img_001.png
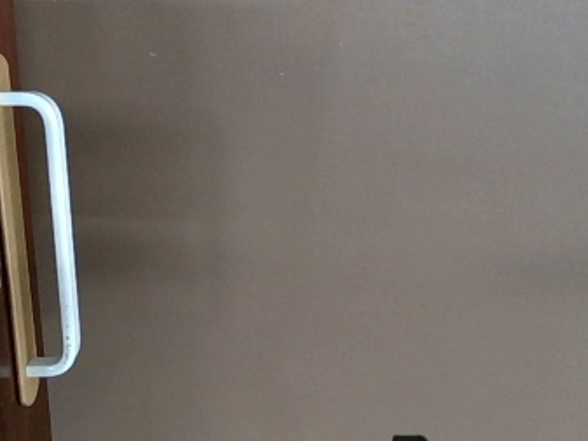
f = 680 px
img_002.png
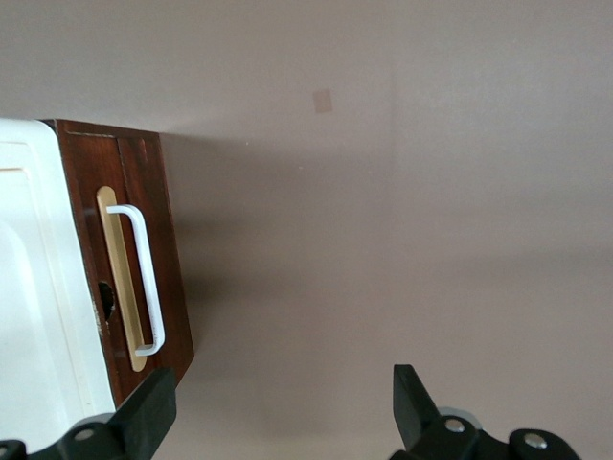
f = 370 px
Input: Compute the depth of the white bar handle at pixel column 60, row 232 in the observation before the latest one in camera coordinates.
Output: approximately 0.376 metres
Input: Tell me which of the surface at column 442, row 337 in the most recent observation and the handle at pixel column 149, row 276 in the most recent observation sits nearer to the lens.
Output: the handle at pixel column 149, row 276 in the most recent observation
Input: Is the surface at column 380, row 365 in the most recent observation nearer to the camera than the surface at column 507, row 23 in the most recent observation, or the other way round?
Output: the surface at column 507, row 23 in the most recent observation
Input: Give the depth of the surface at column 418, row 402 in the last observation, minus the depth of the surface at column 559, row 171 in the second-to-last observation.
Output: -0.410 metres
